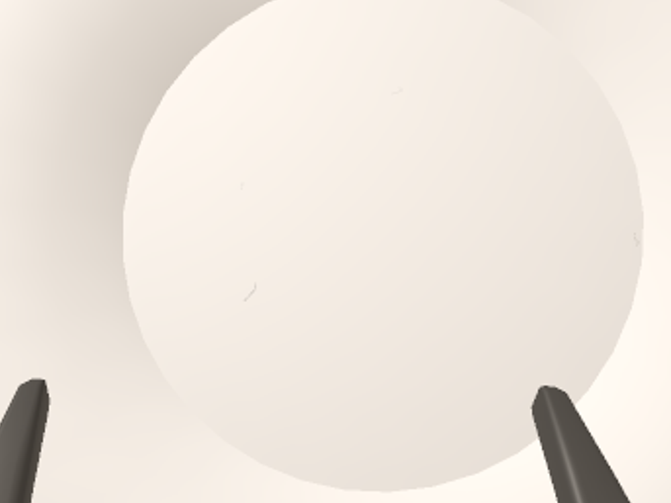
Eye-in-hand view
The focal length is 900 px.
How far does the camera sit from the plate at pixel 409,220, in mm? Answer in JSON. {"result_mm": 195}
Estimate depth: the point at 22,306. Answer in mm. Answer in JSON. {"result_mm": 191}
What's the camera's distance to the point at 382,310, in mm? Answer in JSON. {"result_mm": 195}
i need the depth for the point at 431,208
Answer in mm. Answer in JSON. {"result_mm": 194}
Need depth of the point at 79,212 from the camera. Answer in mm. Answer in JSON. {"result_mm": 195}
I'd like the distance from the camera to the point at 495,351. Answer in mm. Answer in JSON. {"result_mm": 193}
